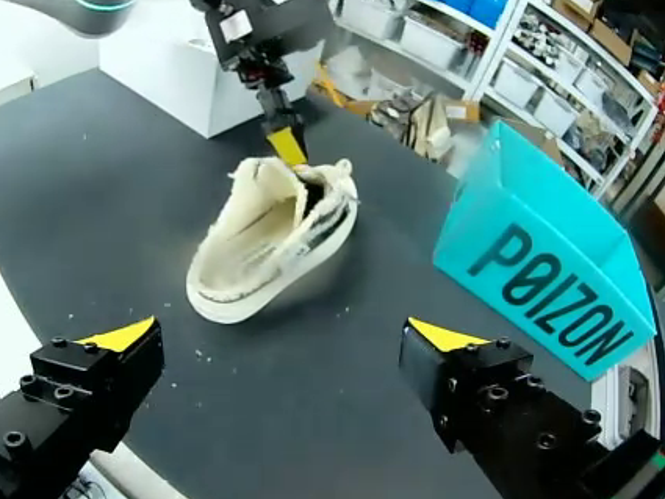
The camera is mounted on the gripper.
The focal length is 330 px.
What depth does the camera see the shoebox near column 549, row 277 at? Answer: The shoebox near column 549, row 277 sits 37.3 centimeters from the camera.
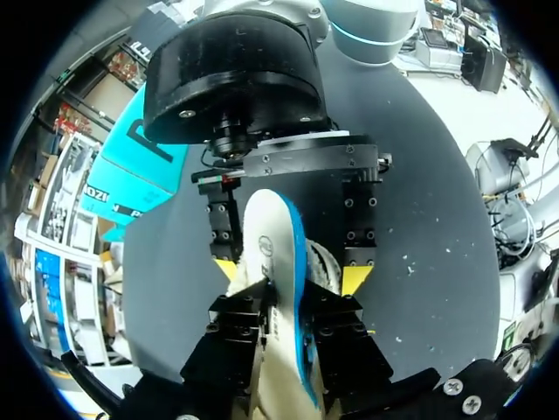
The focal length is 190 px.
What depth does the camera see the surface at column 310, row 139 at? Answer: The surface at column 310, row 139 sits 8.7 centimeters from the camera.
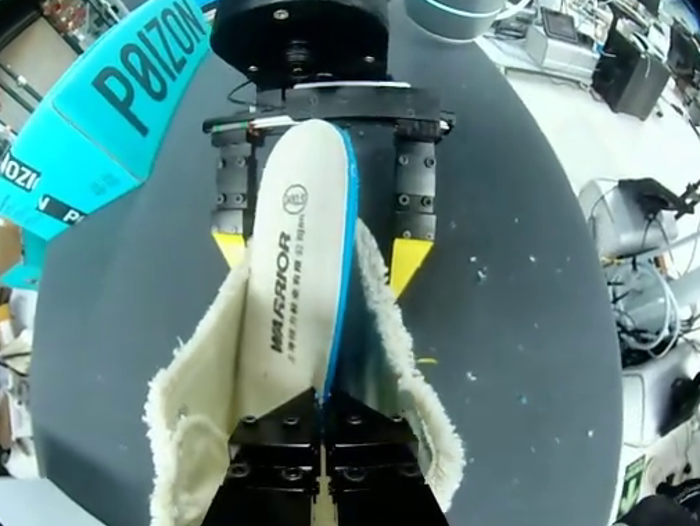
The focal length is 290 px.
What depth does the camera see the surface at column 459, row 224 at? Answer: The surface at column 459, row 224 sits 18.2 centimeters from the camera.
